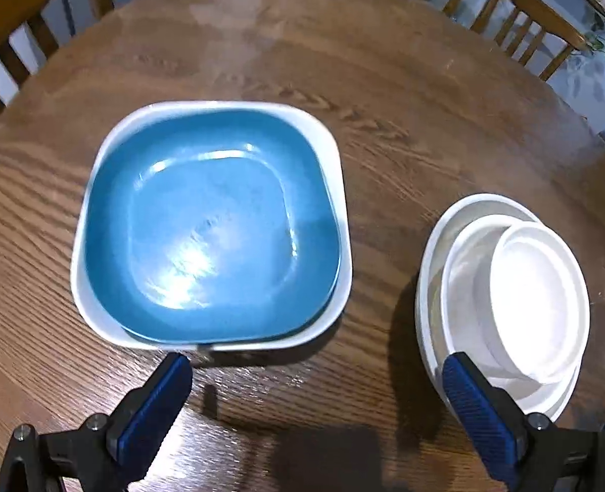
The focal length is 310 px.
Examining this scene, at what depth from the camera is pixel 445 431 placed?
145 mm

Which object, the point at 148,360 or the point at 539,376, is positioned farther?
the point at 148,360

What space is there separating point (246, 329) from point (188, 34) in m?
0.276

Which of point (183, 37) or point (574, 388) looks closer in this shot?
point (574, 388)

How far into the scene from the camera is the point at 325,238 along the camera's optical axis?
0.475 ft

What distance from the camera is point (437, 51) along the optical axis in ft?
1.011

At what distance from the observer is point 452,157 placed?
8.94 inches

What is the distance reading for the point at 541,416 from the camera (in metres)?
0.055

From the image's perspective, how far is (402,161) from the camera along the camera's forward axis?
21.1cm

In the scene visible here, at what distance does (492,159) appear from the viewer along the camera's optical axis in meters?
0.242

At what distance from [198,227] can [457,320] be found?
0.130 m

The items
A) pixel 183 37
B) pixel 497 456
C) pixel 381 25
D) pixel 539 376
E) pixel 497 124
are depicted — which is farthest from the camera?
pixel 381 25

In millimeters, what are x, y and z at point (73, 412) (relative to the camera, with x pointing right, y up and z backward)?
(-124, -84, -112)

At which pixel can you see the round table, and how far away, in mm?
[370,89], 239 mm

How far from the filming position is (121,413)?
6.5 cm

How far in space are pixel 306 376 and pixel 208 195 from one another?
4.16 inches

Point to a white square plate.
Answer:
(338, 201)

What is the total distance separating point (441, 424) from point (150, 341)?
0.164m

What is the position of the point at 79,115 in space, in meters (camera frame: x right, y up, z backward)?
(-0.174, 0.104, -0.178)
